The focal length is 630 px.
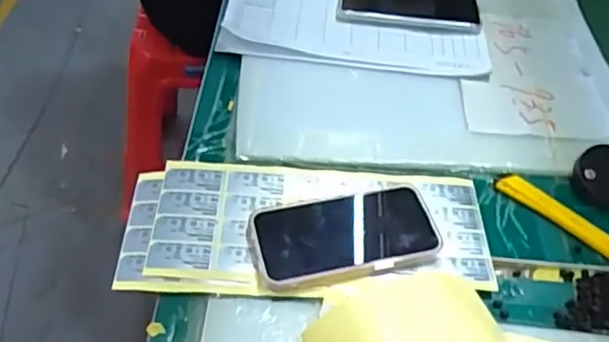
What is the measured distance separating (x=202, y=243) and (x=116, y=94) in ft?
4.387

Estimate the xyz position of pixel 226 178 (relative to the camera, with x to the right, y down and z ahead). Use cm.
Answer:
(-6.9, 0.7, 55.5)

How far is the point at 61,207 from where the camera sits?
1458 mm

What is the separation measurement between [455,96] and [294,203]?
0.219m

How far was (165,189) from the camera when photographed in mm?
548

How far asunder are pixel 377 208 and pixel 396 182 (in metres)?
0.034

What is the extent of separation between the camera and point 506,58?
2.274 ft

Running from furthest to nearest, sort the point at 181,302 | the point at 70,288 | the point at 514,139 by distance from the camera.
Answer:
the point at 70,288
the point at 514,139
the point at 181,302

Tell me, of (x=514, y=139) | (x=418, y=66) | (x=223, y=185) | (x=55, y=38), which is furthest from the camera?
(x=55, y=38)

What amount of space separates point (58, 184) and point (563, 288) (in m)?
1.292

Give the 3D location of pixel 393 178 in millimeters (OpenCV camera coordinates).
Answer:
(80, 7, 566)

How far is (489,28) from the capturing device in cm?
72.6

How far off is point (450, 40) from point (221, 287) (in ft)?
1.315

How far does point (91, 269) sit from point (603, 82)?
1.088m

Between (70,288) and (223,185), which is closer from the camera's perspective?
(223,185)

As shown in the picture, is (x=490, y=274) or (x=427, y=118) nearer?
(x=490, y=274)

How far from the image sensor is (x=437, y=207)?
1.804 feet

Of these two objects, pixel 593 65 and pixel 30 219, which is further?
pixel 30 219

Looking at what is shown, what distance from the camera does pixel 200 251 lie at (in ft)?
1.652

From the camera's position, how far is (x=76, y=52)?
190.2cm

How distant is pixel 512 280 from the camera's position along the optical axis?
0.512 meters

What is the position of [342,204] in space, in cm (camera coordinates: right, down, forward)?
(3.2, 2.8, 52.9)

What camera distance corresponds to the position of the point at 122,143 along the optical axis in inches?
63.57
